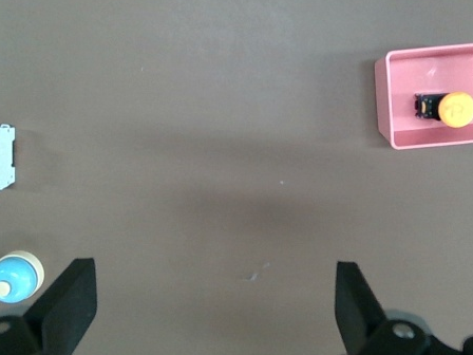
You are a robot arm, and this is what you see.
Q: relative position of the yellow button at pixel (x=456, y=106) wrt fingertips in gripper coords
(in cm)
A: 23.8 cm right; 4.6 cm up; 27.7 cm forward
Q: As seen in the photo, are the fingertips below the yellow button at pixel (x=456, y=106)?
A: yes
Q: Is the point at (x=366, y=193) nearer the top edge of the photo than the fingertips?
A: yes
